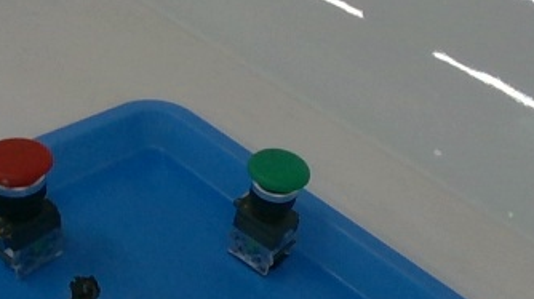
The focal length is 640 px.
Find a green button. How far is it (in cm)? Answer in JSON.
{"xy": [280, 171], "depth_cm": 38.1}
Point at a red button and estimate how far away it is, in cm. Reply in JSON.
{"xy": [10, 160], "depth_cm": 33.8}
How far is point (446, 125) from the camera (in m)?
0.553
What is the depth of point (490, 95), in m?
0.533
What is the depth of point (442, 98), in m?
0.553
